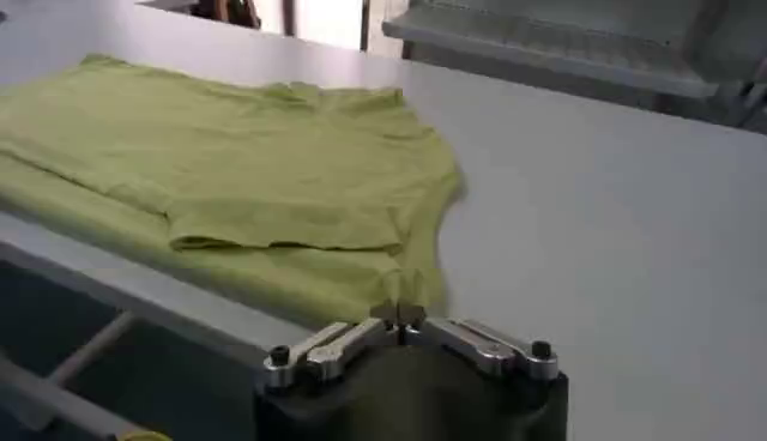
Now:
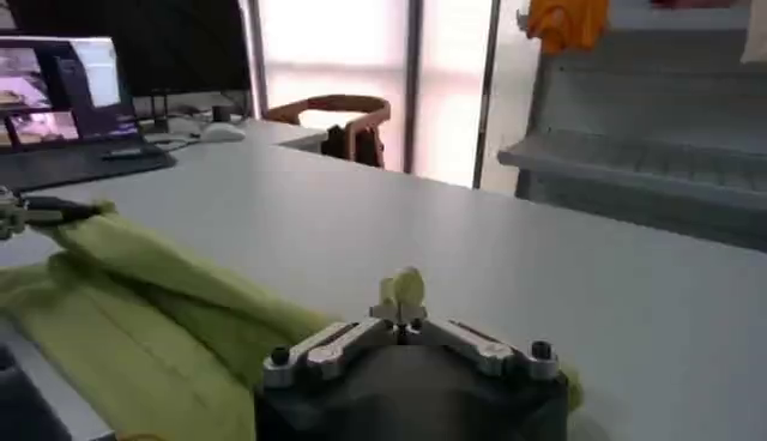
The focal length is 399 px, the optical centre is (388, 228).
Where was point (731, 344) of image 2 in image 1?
[550, 155]
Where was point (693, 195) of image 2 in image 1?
[545, 65]
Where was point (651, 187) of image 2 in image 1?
[514, 58]
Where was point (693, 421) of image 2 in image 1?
[520, 197]
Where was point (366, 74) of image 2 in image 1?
out of view
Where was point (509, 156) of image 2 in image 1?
[394, 27]
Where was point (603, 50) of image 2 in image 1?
out of view
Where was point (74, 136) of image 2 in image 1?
out of view
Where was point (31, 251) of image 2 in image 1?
out of view
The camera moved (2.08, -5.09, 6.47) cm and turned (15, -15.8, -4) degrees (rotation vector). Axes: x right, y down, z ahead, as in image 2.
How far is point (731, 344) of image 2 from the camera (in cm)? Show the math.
Same point in image 1: (550, 155)
Lens distortion: small
Corrected for the turn = (550, 155) rotated by (-15, 15.8, 4) degrees = (698, 275)
Shift in y = 275 − 344 = -69 px
Pixels from centre = 275 − 228 = 47 px
Depth = (focal length × move down − pixels from centre × move ahead) / shift = (399 × (-5.09) − 47 × 6.47) / (-69) = (-2030.91 − 304.09) / (-69) = -2335 / (-69) = 33.8 cm
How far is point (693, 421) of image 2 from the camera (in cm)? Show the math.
Same point in image 1: (520, 197)
Lens distortion: small
Corrected for the turn = (520, 197) rotated by (-15, 15.8, 4) degrees = (661, 322)
Shift in y = 322 − 421 = -99 px
Pixels from centre = 322 − 228 = 94 px
Depth = (focal length × move down − pixels from centre × move ahead) / shift = (399 × (-5.09) − 94 × 6.47) / (-99) = (-2030.91 − 608.18) / (-99) = -2639.09 / (-99) = 26.7 cm
